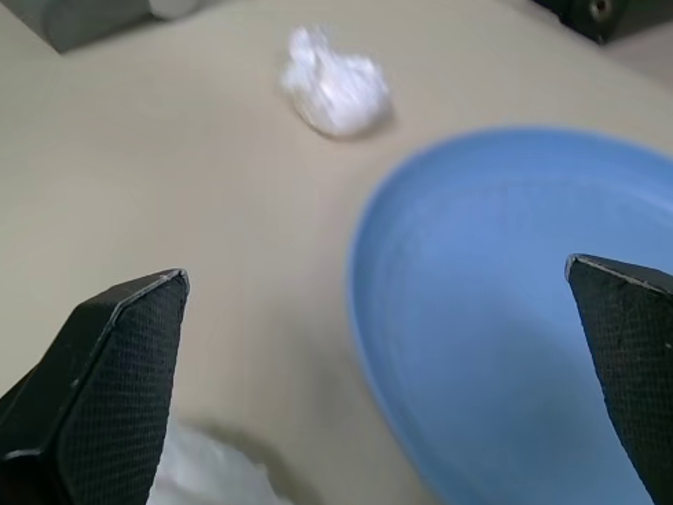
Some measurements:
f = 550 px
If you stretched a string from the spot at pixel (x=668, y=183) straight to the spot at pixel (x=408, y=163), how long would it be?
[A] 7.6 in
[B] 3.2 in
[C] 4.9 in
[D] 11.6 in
C
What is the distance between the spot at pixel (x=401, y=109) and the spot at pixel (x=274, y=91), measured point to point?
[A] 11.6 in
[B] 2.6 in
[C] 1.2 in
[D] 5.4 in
B
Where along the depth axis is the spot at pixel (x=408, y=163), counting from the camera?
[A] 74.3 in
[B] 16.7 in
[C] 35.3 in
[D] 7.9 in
D
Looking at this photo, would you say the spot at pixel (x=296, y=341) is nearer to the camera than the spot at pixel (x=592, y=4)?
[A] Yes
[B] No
A
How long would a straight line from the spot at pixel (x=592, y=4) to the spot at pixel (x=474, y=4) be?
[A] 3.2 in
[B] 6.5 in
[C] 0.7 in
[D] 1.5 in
A
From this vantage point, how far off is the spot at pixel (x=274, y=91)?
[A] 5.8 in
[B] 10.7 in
B
